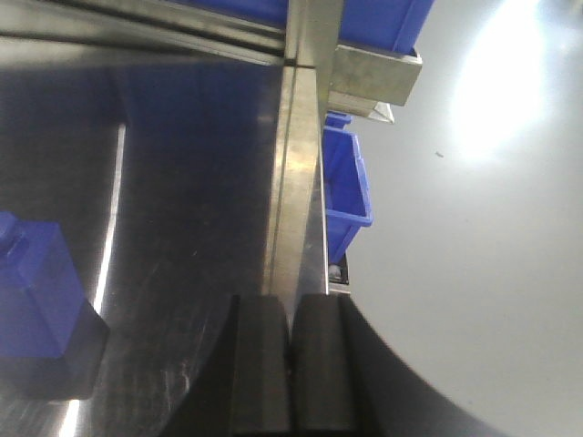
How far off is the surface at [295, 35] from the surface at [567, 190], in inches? 57.7
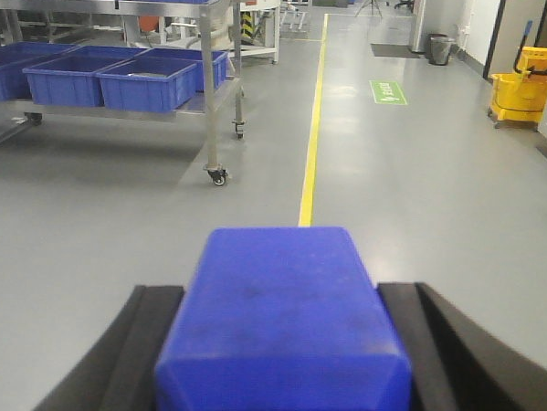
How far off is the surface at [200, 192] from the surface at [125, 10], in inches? 34.0
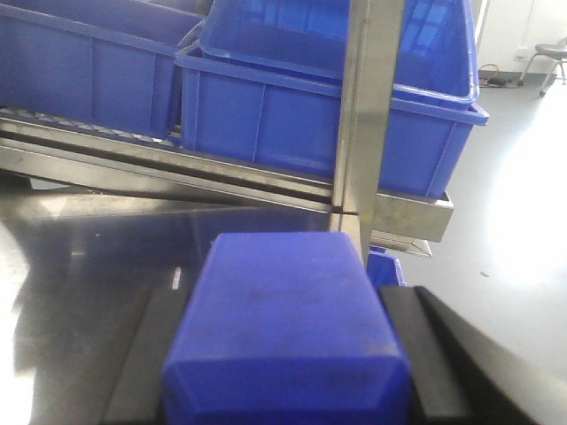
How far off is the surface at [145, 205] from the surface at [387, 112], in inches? 14.9
